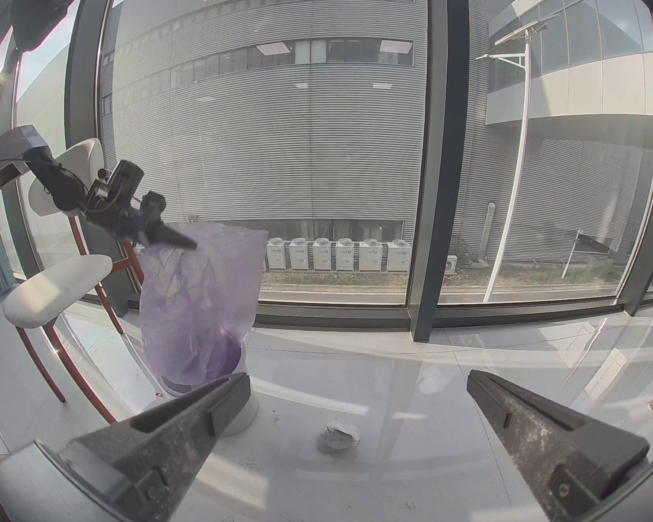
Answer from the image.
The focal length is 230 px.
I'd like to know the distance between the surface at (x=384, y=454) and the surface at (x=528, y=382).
0.550 meters
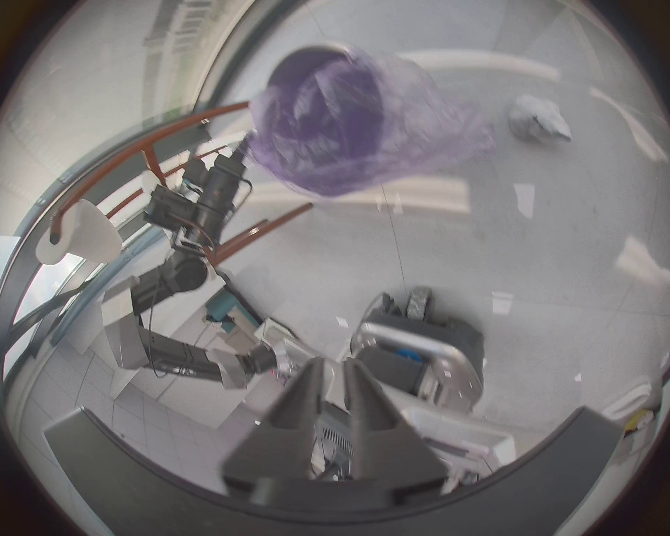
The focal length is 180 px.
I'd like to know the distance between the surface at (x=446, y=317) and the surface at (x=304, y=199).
0.673 meters
